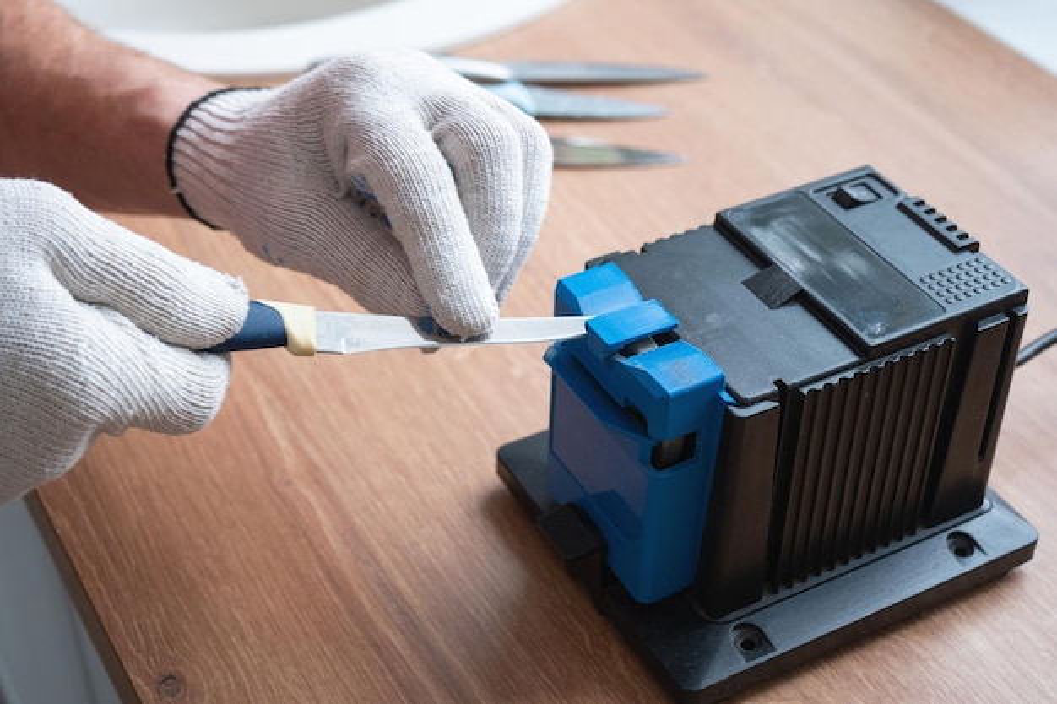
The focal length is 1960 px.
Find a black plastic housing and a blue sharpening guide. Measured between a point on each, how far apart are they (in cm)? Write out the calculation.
Black plastic housing: at (836, 375), depth: about 60.7 cm
Blue sharpening guide: at (617, 436), depth: about 61.8 cm
Gap across the image: about 7.0 cm
Depth gap = 61.8 - 60.7 = 1.1 cm
Total distance = sqrt(gap across the image^2 + depth gap^2) = sqrt(7.0^2 + 1.1^2) = 7.1 cm
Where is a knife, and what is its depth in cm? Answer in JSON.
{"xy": [375, 331], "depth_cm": 61.4}
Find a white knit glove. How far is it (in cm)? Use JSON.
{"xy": [375, 183], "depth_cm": 64.9}
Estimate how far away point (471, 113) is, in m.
0.66
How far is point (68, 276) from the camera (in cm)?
60.0
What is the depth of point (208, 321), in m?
0.61
